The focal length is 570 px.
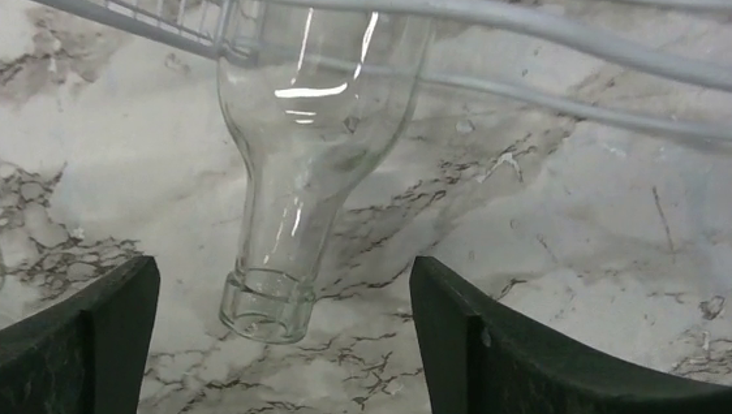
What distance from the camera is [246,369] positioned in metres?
0.233

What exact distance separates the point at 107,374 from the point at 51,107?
0.176m

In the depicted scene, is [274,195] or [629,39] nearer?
[629,39]

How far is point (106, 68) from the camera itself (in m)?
0.231

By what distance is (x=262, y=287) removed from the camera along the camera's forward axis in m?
0.228

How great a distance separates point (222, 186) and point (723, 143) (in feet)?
0.587

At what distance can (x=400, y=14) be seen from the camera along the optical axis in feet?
0.688

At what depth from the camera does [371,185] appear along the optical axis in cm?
21.7

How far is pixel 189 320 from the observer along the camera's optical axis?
0.235 m

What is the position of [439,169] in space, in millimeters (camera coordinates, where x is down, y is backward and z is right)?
(-14, -213, 27)

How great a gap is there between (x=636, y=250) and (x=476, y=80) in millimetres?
81

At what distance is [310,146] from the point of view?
217 mm

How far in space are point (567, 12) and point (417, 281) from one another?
11.6cm

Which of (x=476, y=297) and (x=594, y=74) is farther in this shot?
(x=594, y=74)

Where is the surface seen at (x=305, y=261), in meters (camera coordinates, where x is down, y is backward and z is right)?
(0.021, -0.224, -0.025)

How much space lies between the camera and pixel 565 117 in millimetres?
204

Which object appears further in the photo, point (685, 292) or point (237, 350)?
point (237, 350)
